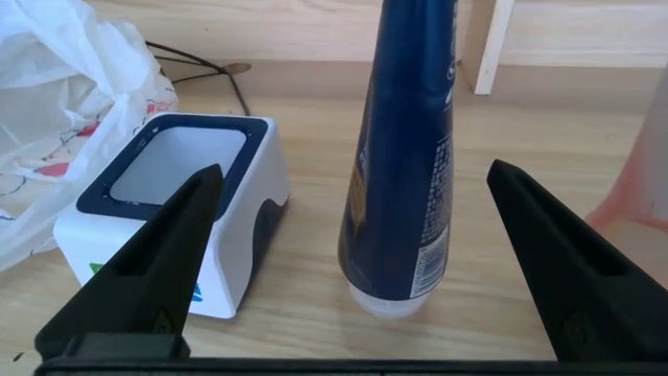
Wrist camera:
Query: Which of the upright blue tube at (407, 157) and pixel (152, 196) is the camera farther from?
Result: pixel (152, 196)
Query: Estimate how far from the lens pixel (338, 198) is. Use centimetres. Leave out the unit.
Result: 27.0
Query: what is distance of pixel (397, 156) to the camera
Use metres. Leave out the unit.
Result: 0.106
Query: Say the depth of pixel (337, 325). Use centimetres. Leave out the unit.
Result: 18.8
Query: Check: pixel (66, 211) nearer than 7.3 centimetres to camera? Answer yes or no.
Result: No
